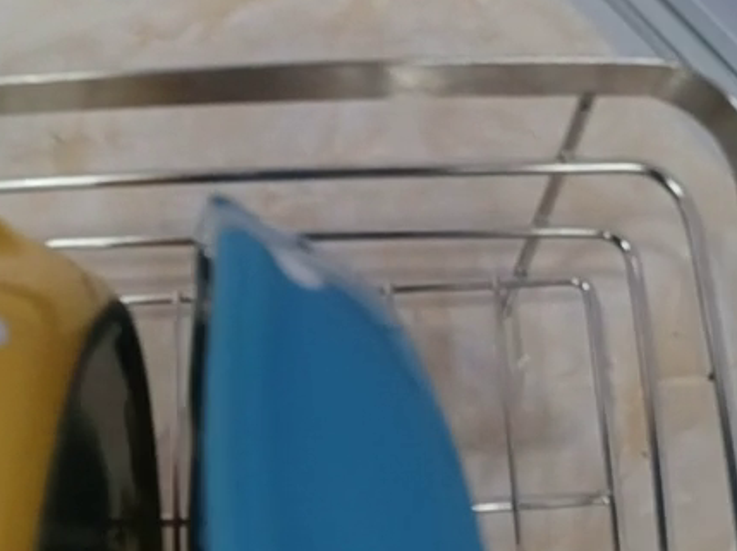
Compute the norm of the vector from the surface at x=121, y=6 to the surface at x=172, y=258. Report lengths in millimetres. approx 101 millimetres
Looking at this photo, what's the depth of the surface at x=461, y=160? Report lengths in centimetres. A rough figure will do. 29 centimetres from the camera.
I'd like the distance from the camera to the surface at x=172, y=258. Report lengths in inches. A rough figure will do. The camera is 11 inches from the surface at x=172, y=258.
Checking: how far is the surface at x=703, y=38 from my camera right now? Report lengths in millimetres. Maybe 311 millimetres.
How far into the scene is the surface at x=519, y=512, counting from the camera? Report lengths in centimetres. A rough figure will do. About 25 centimetres.
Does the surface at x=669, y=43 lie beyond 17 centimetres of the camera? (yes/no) yes
